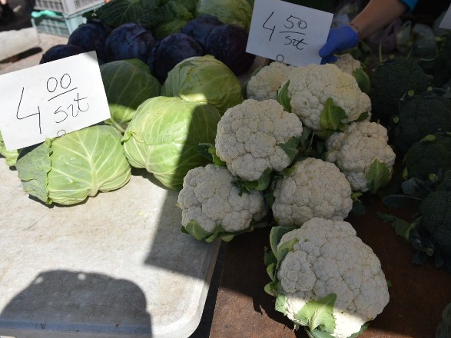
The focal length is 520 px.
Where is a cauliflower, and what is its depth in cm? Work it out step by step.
Position in the image: (217, 204)
Opposite edges: (180, 190), (260, 220)
Span in pixels = √((260 - 180)² + (220 - 190)²) = 85 px
Physical span ≈ 14.4 cm
Depth = focal length · physical span / span in pixels = 520 · 14.4 / 85 = 88.1 cm
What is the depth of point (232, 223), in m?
0.869
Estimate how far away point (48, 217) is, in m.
0.973
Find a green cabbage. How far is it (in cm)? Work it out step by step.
Position in the image: (74, 166)
Opposite edges: (20, 178), (123, 154)
Span in pixels = √((123 - 20)² + (178 - 154)²) = 106 px
Physical span ≈ 19.8 cm
Depth = focal length · physical span / span in pixels = 520 · 19.8 / 106 = 97.1 cm
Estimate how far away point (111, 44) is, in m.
1.282
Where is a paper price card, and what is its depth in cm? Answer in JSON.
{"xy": [48, 99], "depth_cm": 94.7}
